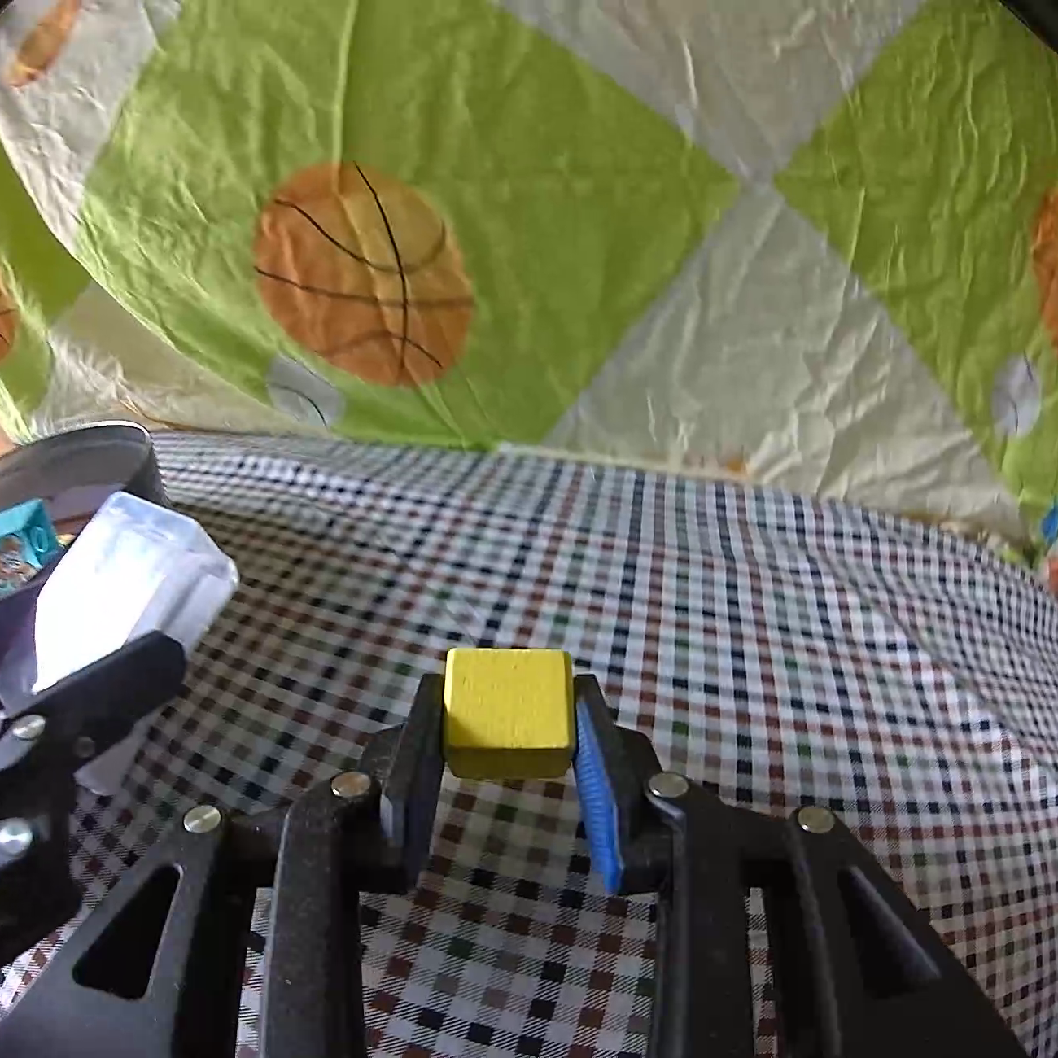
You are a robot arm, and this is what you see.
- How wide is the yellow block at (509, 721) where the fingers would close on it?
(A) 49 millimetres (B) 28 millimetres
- B
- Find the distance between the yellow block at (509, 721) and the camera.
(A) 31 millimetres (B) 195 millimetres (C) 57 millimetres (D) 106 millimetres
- D
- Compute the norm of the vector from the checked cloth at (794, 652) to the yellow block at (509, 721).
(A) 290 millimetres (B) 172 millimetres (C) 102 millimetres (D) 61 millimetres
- B
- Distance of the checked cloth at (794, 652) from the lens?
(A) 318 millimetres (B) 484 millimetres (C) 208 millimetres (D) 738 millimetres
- C
